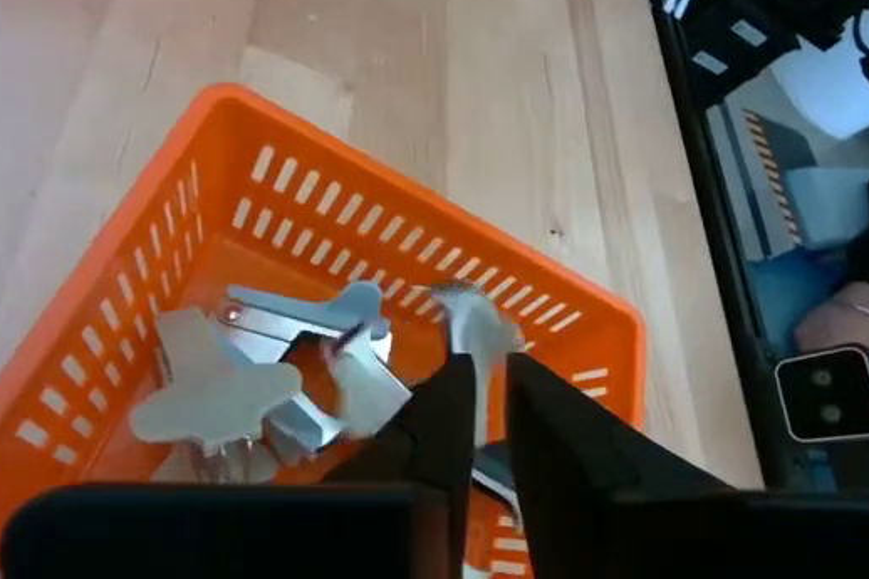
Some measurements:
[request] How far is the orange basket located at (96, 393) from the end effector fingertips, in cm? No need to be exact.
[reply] 9 centimetres.
